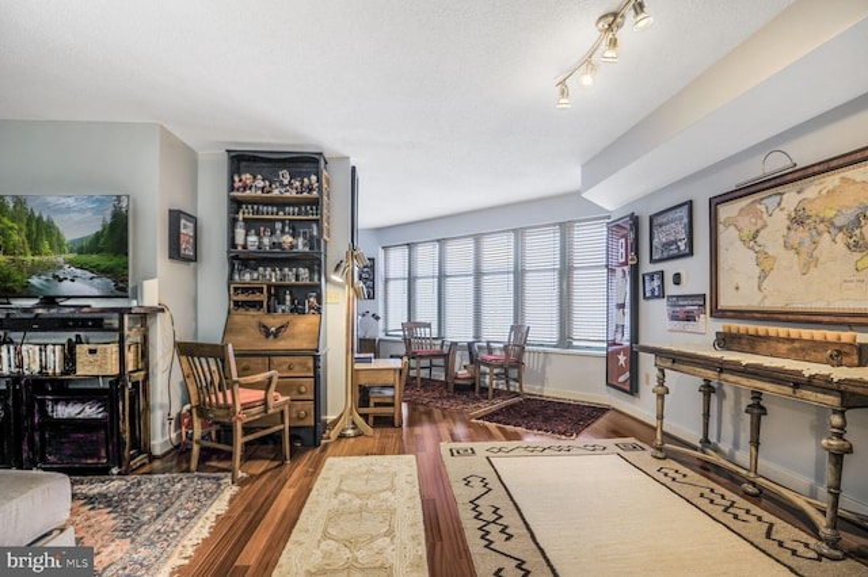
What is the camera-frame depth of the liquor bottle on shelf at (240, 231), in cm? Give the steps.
Edges: (239, 212), (239, 250)
True size parallel to the image plane ≈ 33.5 cm
Apparent size = 250 - 212 = 38 px
Focal length ≈ 410 px
Distance = focal length × true size / apparent size = 410 × 33.5 / 38 = 361.4 cm
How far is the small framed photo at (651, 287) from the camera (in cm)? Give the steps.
Edges: (653, 271), (653, 299)
True size parallel to the image plane ≈ 28.4 cm
Apparent size = 299 - 271 = 28 px
Distance = focal length × true size / apparent size = 410 × 28.4 / 28 = 415.9 cm
